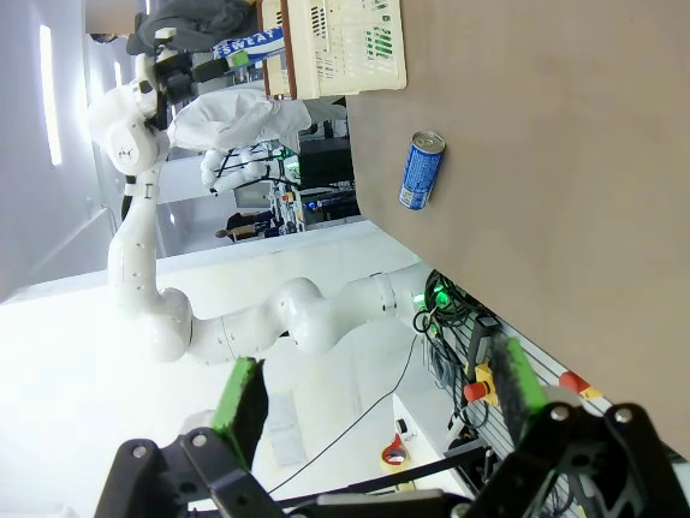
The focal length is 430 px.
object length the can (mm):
133
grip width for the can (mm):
51
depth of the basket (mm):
633
